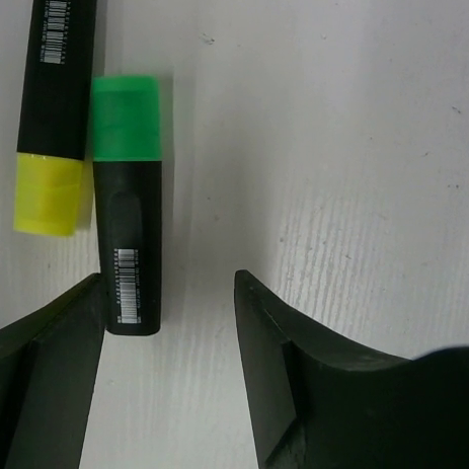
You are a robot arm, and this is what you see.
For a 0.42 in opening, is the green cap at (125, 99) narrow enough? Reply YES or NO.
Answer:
NO.
